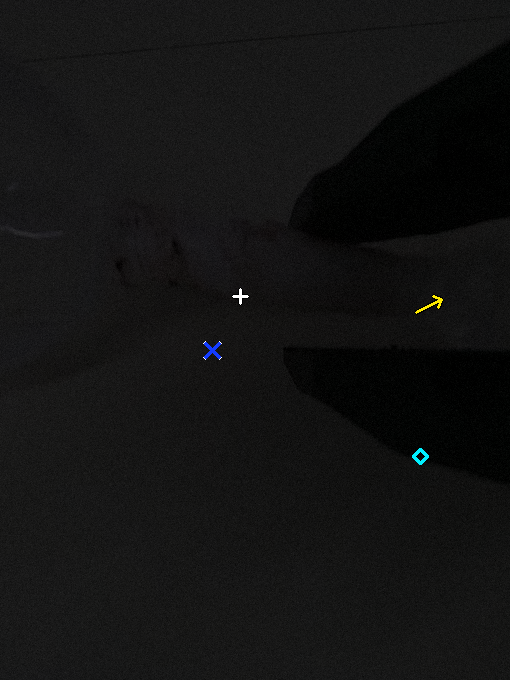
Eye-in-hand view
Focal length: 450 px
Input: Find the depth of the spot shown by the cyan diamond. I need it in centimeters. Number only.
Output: 6.2
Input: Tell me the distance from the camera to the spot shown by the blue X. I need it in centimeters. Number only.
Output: 11.9
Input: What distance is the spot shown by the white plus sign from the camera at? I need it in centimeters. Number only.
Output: 8.2
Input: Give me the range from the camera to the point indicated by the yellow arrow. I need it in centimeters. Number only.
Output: 8.9
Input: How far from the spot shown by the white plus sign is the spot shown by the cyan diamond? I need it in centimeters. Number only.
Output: 4.0
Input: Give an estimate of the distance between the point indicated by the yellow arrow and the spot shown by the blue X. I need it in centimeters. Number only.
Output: 5.8
